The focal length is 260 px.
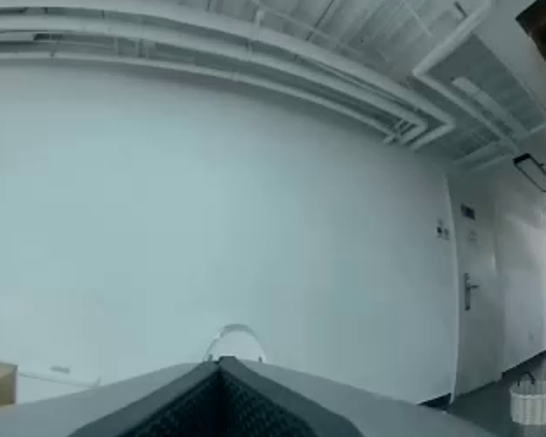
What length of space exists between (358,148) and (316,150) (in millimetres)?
414

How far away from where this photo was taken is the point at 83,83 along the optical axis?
4.275 feet

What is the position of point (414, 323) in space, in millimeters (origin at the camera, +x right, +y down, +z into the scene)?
(1073, 755, 1849)

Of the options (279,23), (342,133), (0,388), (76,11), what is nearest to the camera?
(0,388)

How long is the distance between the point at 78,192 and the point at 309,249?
134.6 centimetres

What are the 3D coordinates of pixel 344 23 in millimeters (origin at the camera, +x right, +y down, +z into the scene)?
(515, -1280, 1577)

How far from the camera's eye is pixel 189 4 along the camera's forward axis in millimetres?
1386

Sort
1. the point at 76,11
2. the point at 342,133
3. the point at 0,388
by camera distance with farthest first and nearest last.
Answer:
the point at 342,133
the point at 76,11
the point at 0,388

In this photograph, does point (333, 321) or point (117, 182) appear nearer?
point (117, 182)

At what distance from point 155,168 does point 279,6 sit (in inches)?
50.44

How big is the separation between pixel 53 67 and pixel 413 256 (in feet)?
9.444

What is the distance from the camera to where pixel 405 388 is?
168.4cm

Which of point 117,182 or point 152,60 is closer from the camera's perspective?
point 117,182

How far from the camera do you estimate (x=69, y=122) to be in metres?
1.211

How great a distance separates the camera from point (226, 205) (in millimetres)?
1472

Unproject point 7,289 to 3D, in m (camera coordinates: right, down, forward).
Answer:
(-1.263, 0.344, 0.872)

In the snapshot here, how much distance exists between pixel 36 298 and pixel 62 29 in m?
1.513

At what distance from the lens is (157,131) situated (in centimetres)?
142.2

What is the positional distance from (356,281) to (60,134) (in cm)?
200.9

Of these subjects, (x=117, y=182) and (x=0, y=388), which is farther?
(x=117, y=182)

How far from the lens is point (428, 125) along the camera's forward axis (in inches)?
82.26

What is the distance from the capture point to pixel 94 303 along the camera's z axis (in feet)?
3.445

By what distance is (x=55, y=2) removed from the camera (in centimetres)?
89.1
